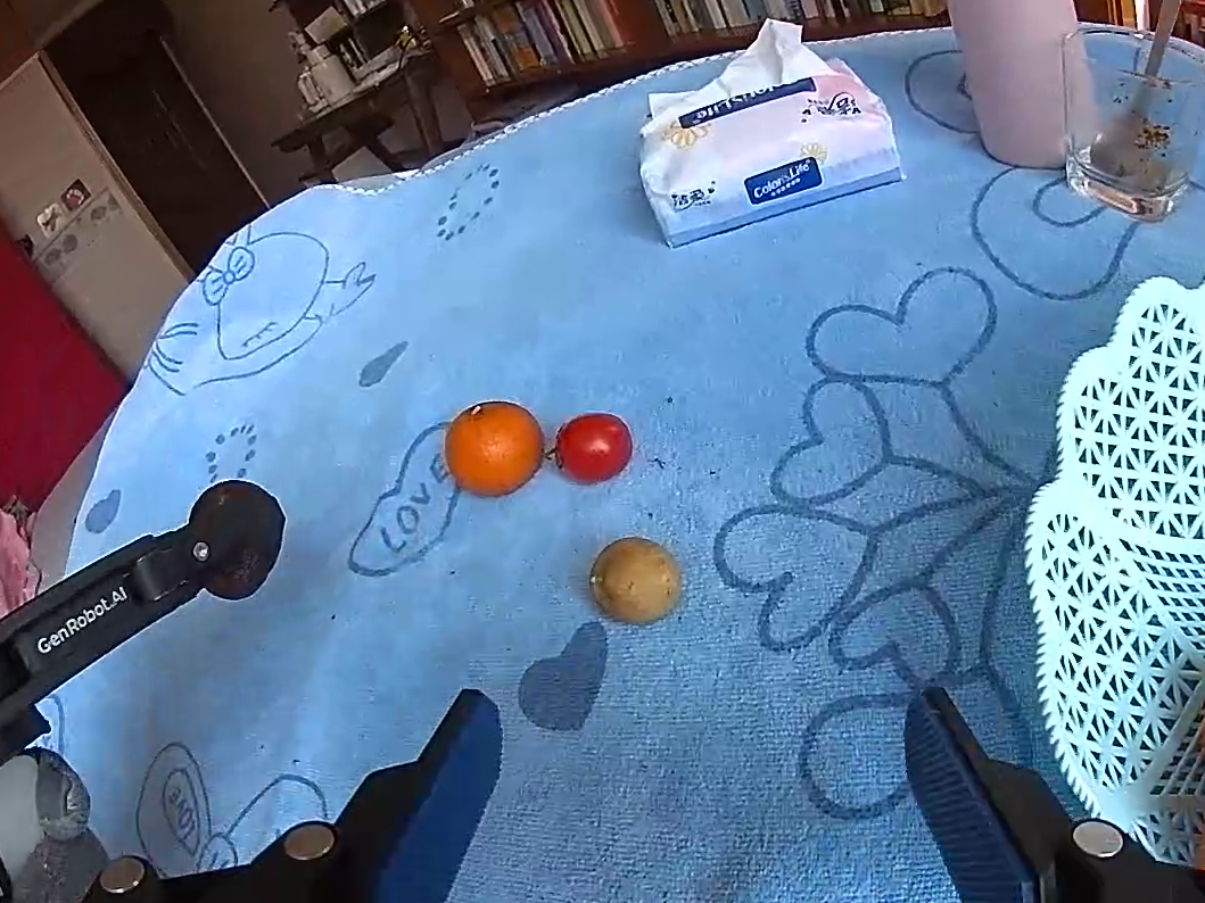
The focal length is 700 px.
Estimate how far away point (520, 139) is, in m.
0.460
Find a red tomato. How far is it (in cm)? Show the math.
Location: (593, 447)
Opposite edges: (554, 448), (632, 448)
Size in pixels = 632 - 554 = 78 px
True size ~ 2.9 cm
Distance = focal length * true size / size in pixels = 700 * 2.9 / 78 = 26.0 cm
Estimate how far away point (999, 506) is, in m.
0.197
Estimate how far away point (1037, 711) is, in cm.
16.0
